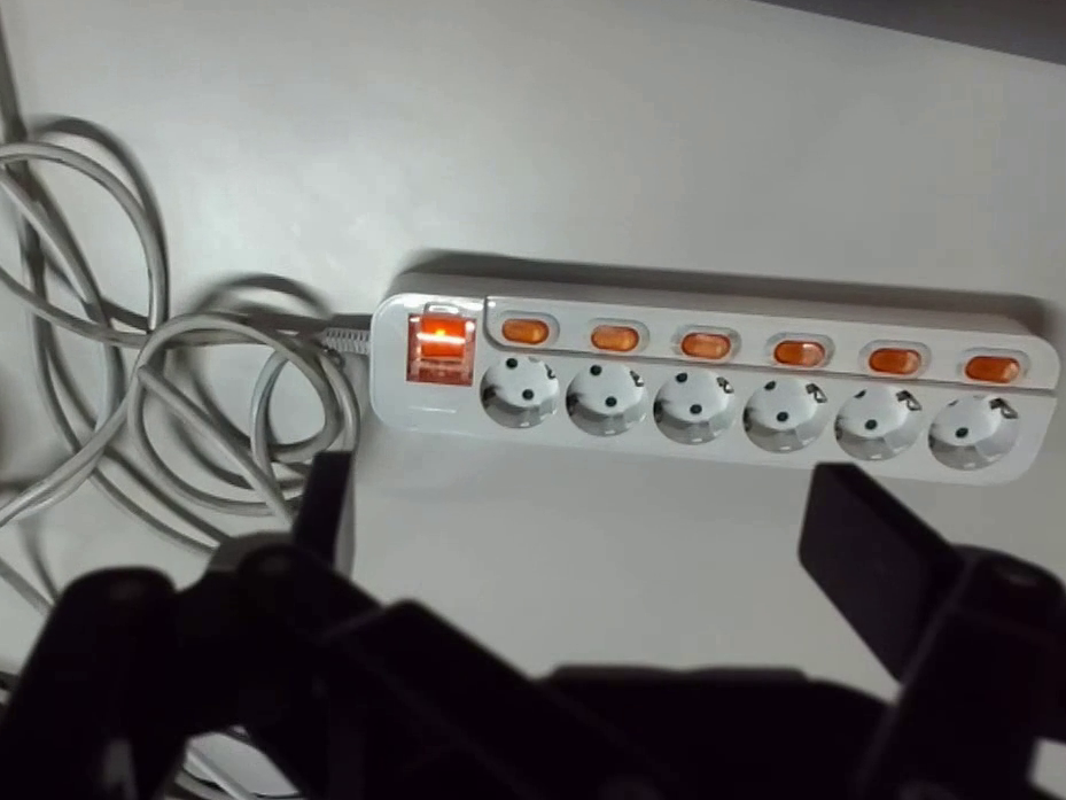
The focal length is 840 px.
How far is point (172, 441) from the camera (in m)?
0.49
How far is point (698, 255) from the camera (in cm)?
41.3
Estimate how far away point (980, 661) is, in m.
0.09
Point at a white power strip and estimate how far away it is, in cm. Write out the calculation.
Position in the image: (633, 371)
Opposite edges: (372, 354), (1054, 405)
Size in pixels = √((1054 - 372)² + (405 - 354)²) = 684 px
Physical size ≈ 31.4 cm
Distance = focal length × physical size / size in pixels = 840 × 31.4 / 684 = 38.6 cm
